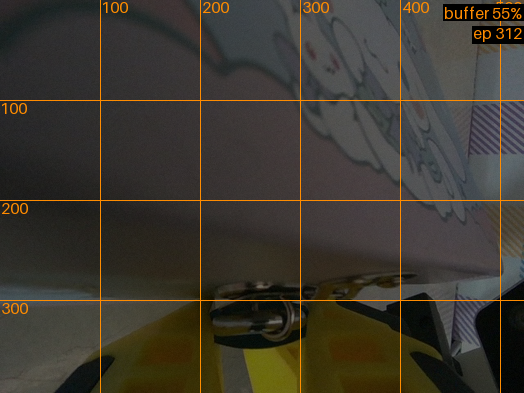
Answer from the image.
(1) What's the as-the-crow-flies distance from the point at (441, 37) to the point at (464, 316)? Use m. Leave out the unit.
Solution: 0.499
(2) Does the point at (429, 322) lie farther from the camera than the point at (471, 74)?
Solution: no
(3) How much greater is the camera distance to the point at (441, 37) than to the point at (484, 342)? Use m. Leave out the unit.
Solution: 0.259
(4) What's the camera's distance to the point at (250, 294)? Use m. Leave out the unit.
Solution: 0.070
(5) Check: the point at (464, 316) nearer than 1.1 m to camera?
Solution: yes
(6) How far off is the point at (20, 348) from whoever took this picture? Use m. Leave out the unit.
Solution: 0.111
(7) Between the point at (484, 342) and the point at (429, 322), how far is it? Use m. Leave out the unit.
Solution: 0.028
